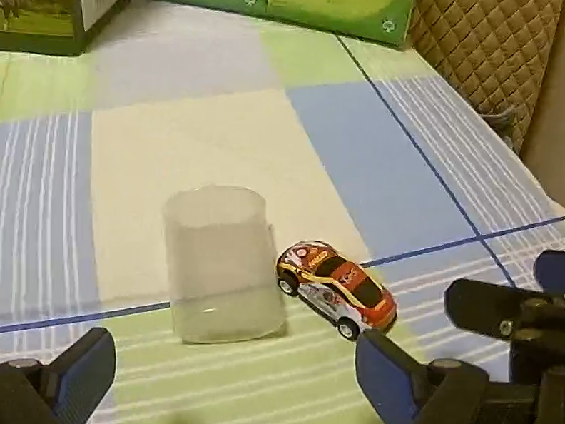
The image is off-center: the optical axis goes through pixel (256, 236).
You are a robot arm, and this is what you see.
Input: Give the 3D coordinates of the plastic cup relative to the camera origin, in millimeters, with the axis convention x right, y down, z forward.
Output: (-11, 14, 287)
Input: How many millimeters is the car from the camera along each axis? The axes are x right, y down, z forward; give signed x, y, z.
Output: (46, 37, 247)
